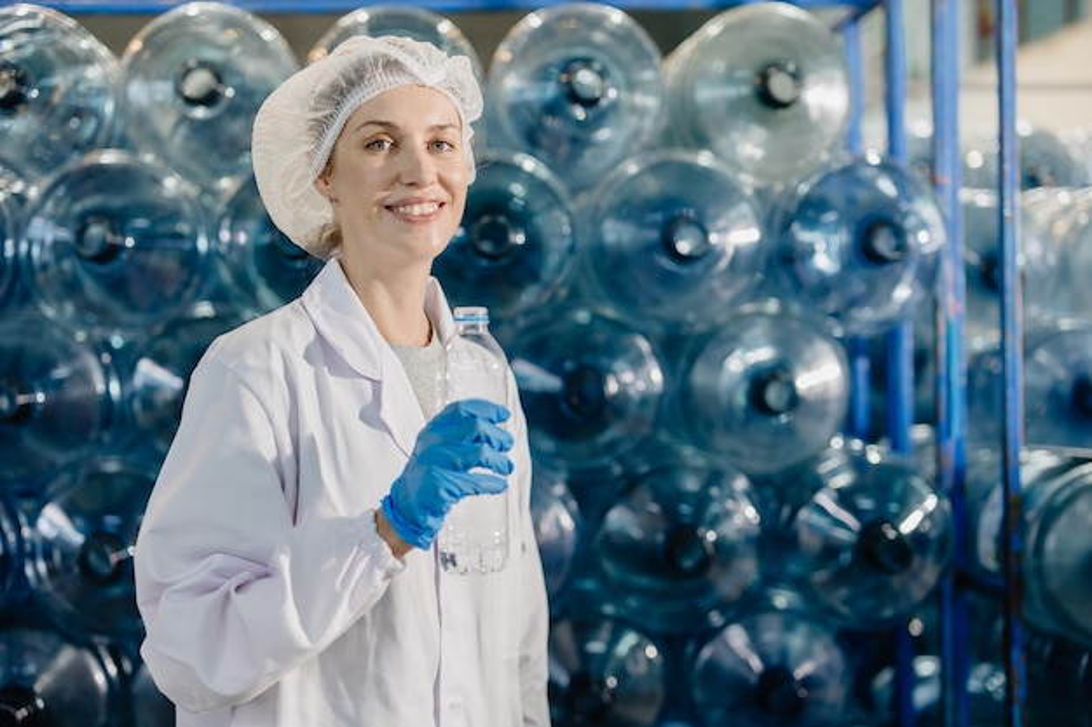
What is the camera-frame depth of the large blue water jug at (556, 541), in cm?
251.2
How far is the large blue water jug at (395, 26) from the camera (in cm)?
264.6
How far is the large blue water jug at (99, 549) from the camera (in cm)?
249.2
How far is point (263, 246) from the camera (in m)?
2.529
